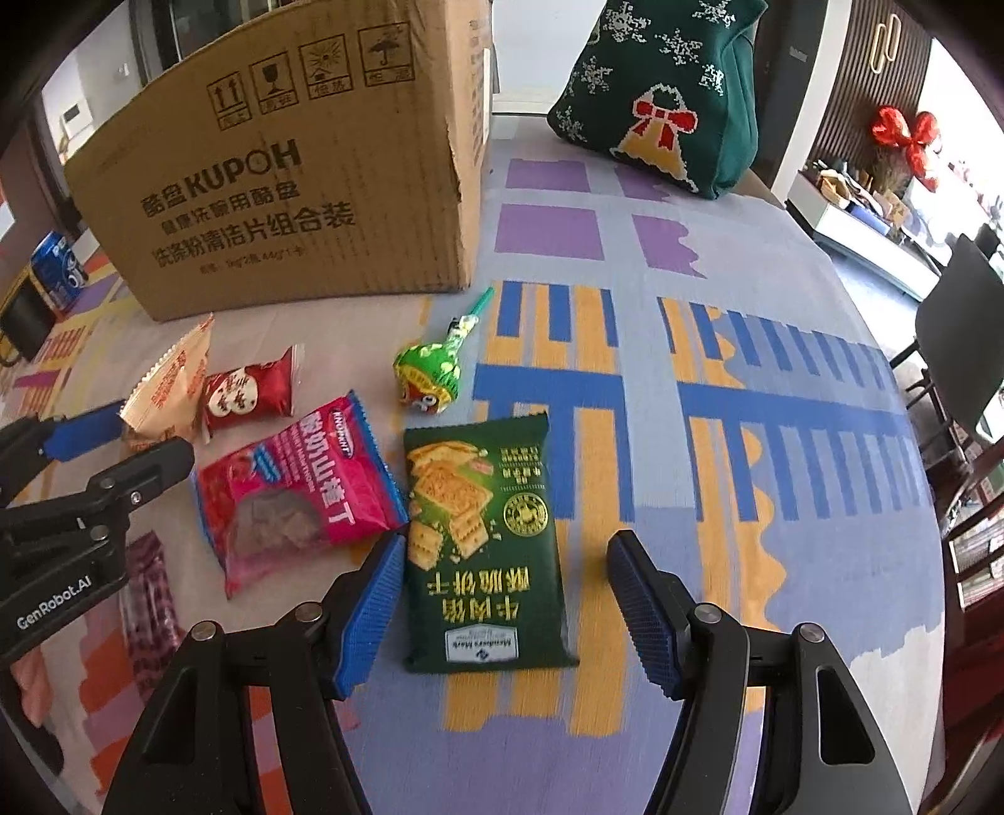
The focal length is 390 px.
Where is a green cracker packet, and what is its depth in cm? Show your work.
Location: (482, 573)
Opposite edges: (407, 557), (556, 539)
Apparent size = sqrt((556 - 407)^2 + (557 - 539)^2) = 150 px
True size: about 4.5 cm
Distance from the camera = focal length * true size / apparent size = 390 * 4.5 / 150 = 11.7 cm
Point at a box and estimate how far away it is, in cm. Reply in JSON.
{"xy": [308, 157], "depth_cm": 10.2}
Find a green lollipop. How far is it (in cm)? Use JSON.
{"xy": [427, 372], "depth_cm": 12.9}
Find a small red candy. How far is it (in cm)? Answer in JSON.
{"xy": [252, 392], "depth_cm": 12.9}
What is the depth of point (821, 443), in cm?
14.0
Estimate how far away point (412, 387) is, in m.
0.131
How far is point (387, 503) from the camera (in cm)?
11.8
